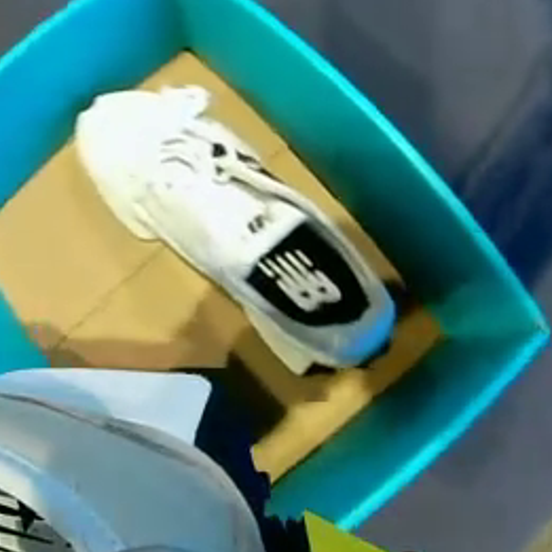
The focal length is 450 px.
Someone meant to say 'the left one' of the shoe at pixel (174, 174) and the shoebox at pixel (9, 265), as the camera sees them, but said 'the right one' by mistake. Which did they intend, the shoe or the shoebox?
A. the shoe
B. the shoebox
=> B
To drag the shoe away from the shoebox, should I pull it rightward in the picture?
A. no
B. yes
=> B
